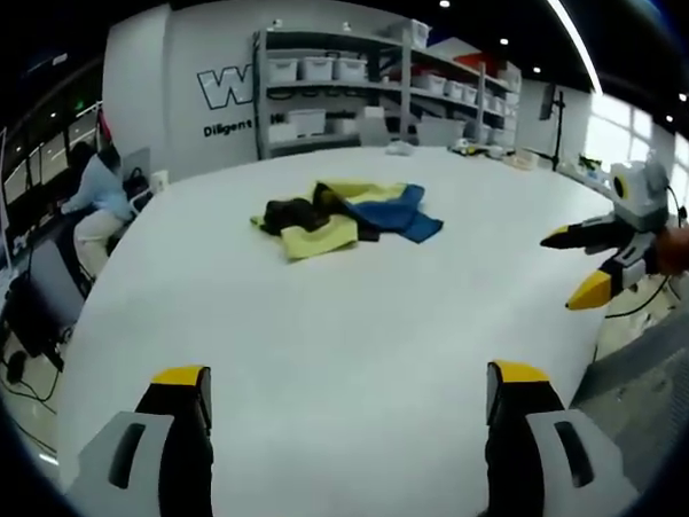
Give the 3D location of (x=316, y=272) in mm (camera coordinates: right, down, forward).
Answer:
(-35, 18, 311)

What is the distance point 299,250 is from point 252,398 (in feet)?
0.697

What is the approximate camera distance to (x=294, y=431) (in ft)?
0.481

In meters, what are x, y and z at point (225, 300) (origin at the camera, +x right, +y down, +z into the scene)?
(-0.143, 0.051, 0.265)

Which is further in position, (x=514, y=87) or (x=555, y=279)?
(x=514, y=87)

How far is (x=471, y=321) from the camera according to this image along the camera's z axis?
23.0 centimetres

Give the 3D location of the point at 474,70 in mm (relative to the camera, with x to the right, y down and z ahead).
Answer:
(1836, -2715, 2349)

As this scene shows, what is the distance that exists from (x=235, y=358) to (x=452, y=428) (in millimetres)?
198

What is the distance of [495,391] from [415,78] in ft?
11.252

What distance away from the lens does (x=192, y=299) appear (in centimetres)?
26.4

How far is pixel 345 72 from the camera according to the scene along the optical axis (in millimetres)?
1819

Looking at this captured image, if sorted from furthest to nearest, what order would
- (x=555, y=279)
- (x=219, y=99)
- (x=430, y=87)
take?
(x=430, y=87) > (x=219, y=99) > (x=555, y=279)

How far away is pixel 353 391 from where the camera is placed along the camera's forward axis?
0.177 meters

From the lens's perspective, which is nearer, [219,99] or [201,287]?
[201,287]

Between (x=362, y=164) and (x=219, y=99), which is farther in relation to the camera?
(x=219, y=99)

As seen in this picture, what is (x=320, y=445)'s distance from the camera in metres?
0.138

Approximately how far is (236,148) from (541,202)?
2.636m

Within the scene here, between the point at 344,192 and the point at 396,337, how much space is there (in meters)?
0.299

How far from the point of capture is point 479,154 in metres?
1.269

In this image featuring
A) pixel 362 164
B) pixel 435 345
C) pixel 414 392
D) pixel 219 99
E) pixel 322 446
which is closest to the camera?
pixel 322 446

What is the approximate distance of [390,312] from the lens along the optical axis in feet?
0.819

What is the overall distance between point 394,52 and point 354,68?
90.1 cm

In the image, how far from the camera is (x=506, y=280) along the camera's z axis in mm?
283
